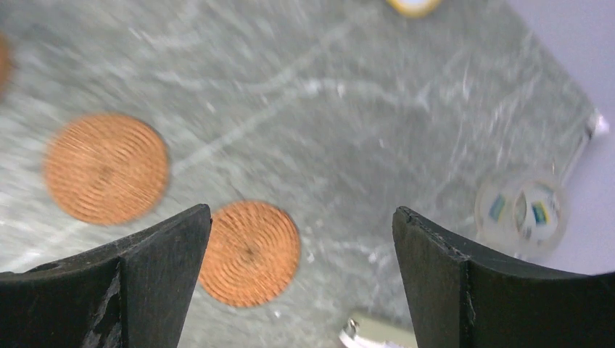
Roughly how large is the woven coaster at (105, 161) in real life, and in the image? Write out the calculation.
True size ≈ 9.9 cm
Opposite edges: (106, 114), (106, 224)
Apparent size = 224 − 114 = 110 px
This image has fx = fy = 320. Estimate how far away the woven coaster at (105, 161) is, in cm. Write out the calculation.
Depth = focal length × true size ÷ apparent size = 320 × 9.9 ÷ 110 = 28.8 cm
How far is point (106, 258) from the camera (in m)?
0.083
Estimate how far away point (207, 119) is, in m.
0.308
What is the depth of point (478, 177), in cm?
41.2
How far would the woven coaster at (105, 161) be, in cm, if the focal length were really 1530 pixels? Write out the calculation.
Depth = focal length × true size ÷ apparent size = 1530 × 9.9 ÷ 110 = 137.7 cm
